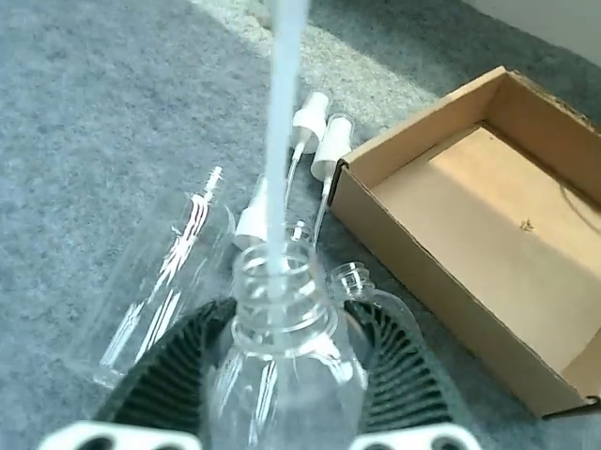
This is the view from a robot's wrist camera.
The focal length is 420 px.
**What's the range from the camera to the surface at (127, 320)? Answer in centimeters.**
19.9

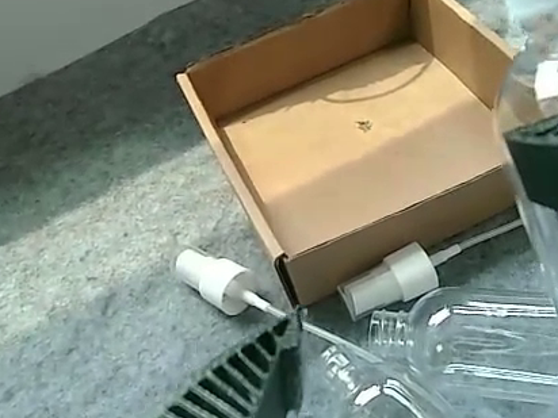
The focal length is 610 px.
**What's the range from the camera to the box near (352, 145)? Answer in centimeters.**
34.1

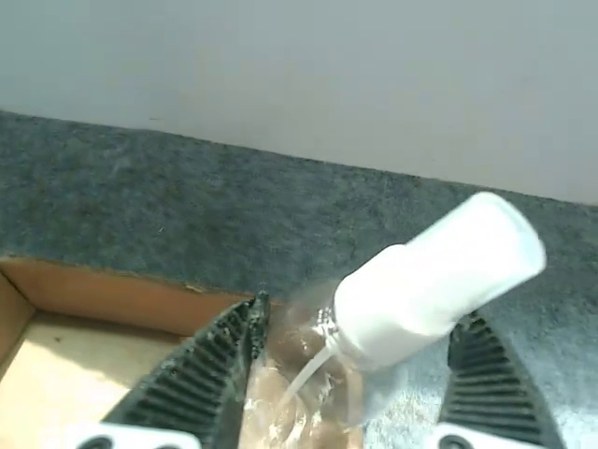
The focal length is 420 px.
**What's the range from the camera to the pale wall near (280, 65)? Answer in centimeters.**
23.3

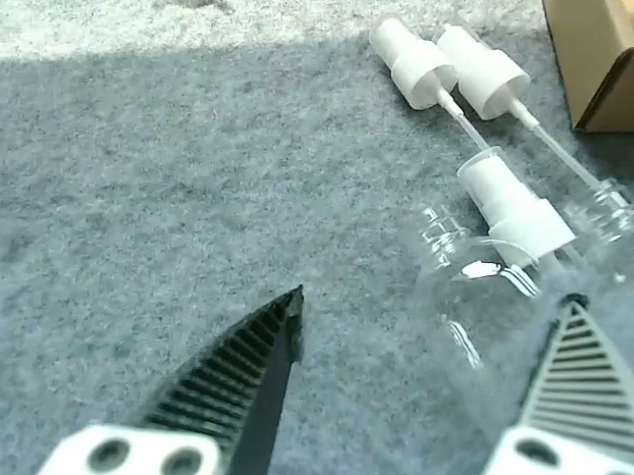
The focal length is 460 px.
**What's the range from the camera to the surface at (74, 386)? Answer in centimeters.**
16.9

